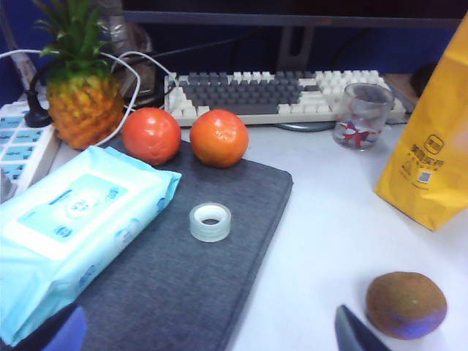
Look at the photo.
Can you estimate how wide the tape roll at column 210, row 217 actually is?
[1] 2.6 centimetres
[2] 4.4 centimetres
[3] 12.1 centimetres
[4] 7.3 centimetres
[2]
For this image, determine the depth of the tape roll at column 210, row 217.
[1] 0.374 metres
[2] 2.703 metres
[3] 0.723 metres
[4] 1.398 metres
[1]
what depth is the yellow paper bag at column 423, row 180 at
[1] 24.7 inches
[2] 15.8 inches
[2]
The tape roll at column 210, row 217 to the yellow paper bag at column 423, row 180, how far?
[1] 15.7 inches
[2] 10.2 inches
[2]
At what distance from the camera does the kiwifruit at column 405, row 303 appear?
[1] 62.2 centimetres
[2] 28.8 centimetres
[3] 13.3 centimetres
[2]
